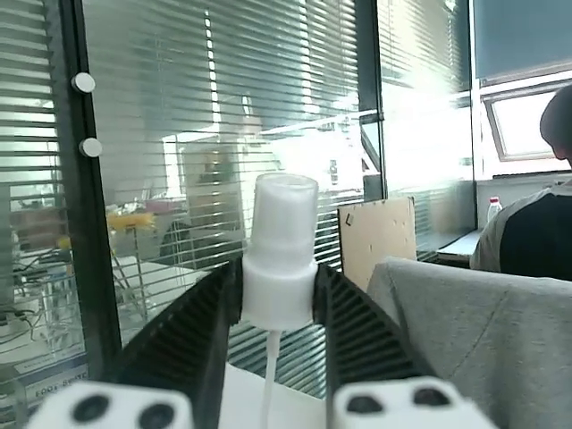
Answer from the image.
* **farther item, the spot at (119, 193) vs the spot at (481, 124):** The spot at (481, 124)
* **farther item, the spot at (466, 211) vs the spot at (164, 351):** The spot at (466, 211)
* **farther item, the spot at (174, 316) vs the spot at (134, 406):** The spot at (174, 316)
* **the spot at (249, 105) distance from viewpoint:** 100.1 centimeters
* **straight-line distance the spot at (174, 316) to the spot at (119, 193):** 75.0 centimeters
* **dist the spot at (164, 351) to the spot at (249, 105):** 96.2 centimeters
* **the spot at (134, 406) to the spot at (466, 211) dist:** 185.7 centimeters
